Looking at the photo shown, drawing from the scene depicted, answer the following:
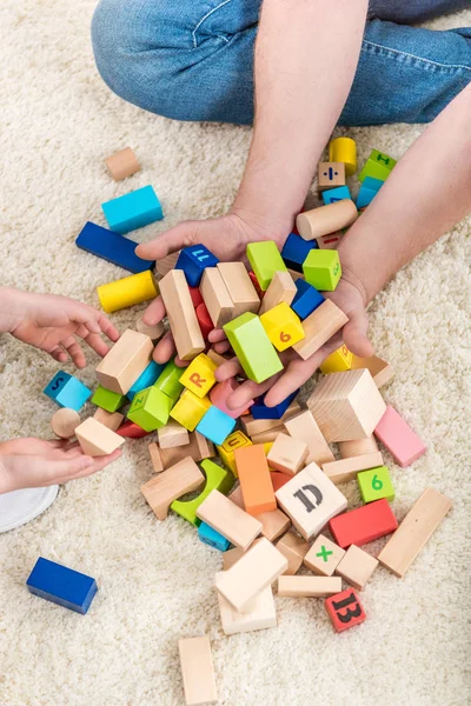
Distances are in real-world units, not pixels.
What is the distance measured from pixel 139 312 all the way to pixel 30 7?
0.66 m

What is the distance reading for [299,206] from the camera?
1137 millimetres

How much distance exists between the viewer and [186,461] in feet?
3.27

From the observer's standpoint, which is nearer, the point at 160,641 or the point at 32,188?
the point at 160,641

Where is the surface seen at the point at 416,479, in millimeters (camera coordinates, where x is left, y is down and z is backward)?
(-240, 168, -1006)

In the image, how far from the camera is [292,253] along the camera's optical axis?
1.10 meters

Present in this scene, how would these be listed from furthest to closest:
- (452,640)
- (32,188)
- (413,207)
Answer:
1. (32,188)
2. (413,207)
3. (452,640)

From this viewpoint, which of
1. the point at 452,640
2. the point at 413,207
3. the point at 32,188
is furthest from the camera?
the point at 32,188

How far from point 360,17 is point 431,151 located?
23 cm

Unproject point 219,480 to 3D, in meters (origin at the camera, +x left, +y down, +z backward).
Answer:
(0.02, 0.17, -1.00)

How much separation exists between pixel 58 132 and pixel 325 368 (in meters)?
0.62

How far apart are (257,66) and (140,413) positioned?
56cm

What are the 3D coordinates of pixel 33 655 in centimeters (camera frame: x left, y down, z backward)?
(24, 36, -91)

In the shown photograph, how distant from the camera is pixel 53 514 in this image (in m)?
1.00

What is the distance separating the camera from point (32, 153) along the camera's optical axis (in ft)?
4.17

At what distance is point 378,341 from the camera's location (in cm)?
110

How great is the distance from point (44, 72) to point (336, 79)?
55 centimetres

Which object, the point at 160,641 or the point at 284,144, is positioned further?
the point at 284,144

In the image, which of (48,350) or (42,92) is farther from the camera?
(42,92)

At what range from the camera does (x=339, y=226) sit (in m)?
1.12

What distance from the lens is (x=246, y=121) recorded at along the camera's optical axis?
4.17 ft

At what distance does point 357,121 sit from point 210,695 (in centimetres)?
91

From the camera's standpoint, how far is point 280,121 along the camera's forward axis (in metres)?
1.11
